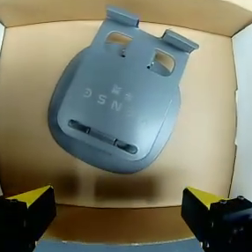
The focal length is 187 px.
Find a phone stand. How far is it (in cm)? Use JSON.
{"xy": [114, 106], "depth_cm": 10.0}
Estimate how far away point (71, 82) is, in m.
0.100
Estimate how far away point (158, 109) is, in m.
0.101
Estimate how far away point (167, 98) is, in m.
0.101
